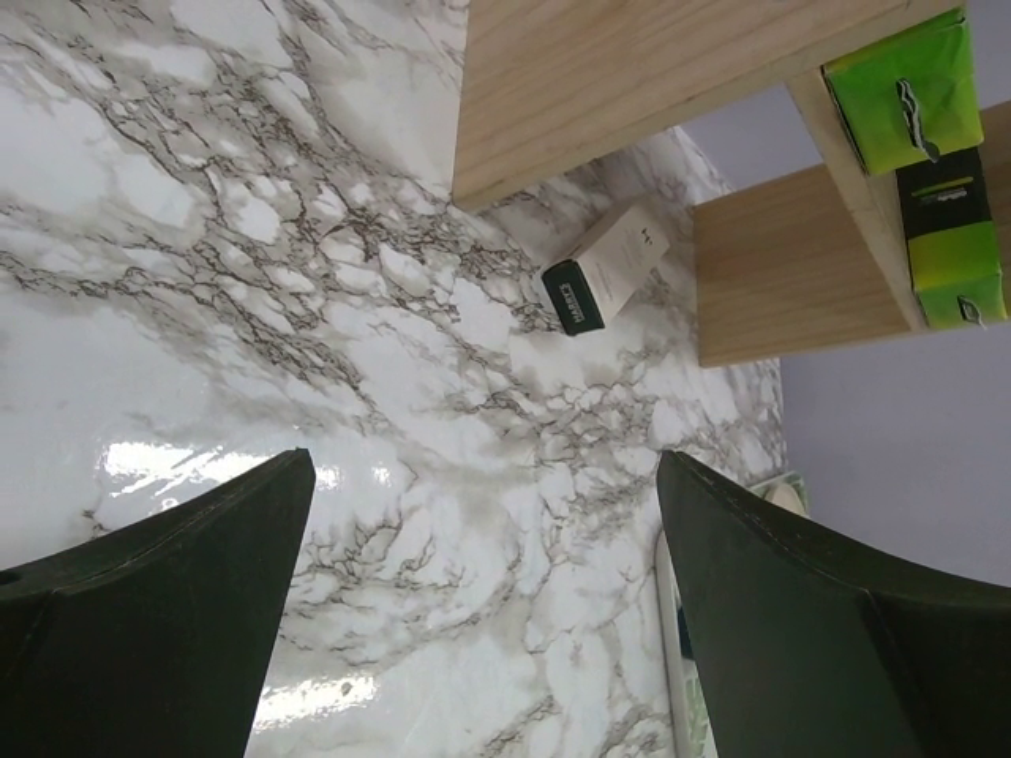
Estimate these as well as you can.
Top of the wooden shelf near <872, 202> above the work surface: 21.6 cm.
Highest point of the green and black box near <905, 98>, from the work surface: 26.6 cm.
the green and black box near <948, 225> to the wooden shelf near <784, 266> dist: 18.4 cm.
